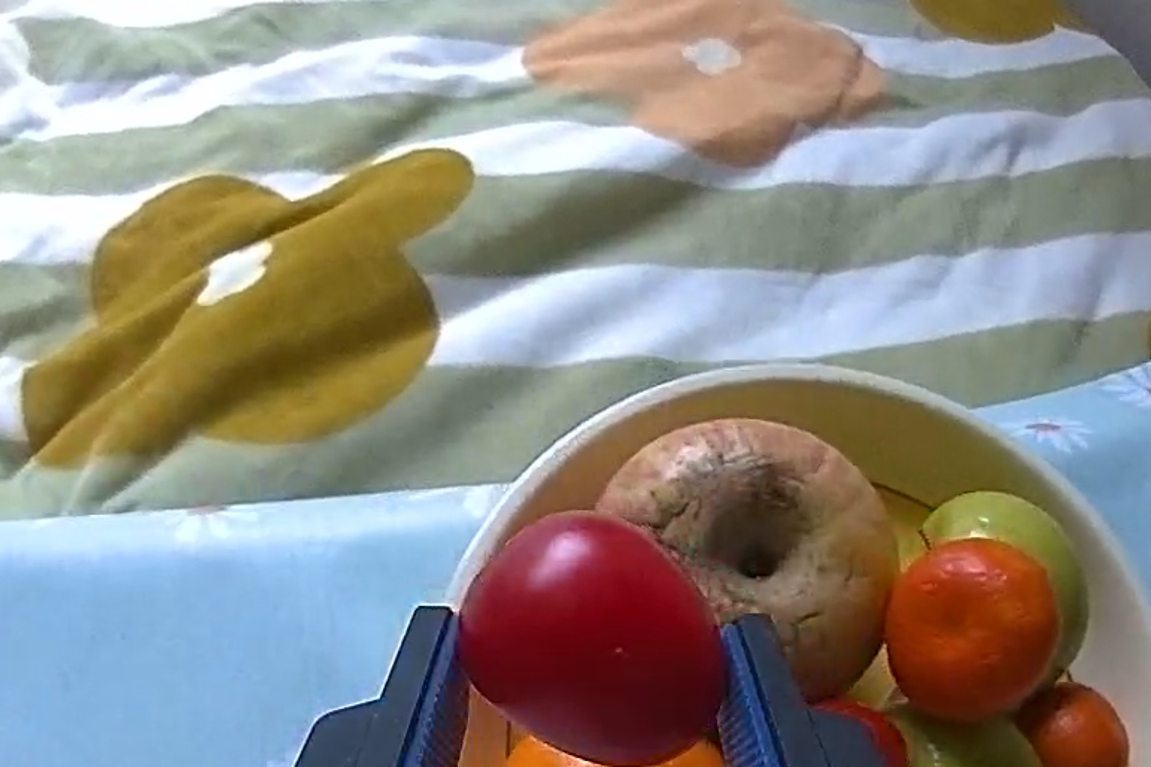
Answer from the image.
- To get to the brownish apple, must the cream bowl at (1147, 624) move right or left in the picture? Return JSON.
- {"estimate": "left"}
- Which way, closer to the camera or farther from it, must the cream bowl at (1147, 624) be carried to arrive at the red tomato at (595, 639)? Return JSON.
- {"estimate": "closer"}
- does moving the red tomato at (595, 639) to the brownish apple mean bringing it closer to the camera or farther from the camera? Return JSON.
- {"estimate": "farther"}
- Pretend the robot grabs the cream bowl at (1147, 624) and brings it to the red tomato at (595, 639). Does the gripper carry it left or right in the frame? Return JSON.
- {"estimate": "left"}
- Looking at this image, is the red tomato at (595, 639) too wide for a gripper whose fingers open to 0.6 in? Return JSON.
- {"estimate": true}
